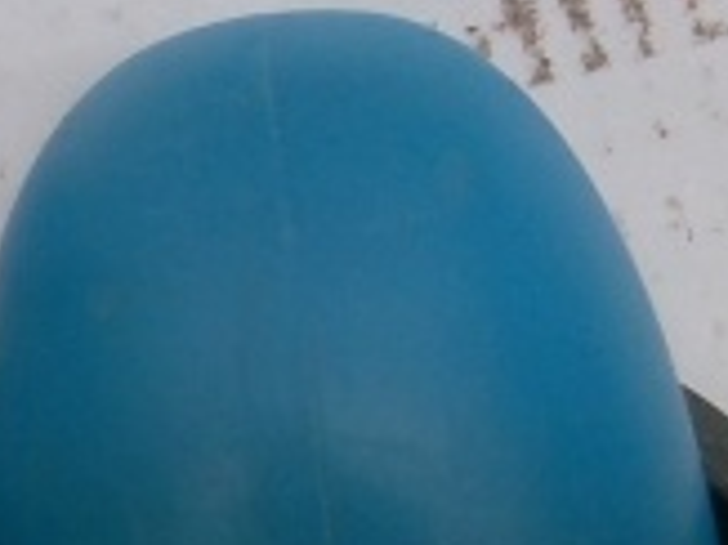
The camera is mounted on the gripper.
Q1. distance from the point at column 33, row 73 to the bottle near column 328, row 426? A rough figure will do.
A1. ~16cm

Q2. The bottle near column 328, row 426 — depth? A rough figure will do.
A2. ~7cm

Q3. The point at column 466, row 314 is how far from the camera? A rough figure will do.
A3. ~8cm

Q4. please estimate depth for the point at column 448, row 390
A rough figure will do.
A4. ~8cm

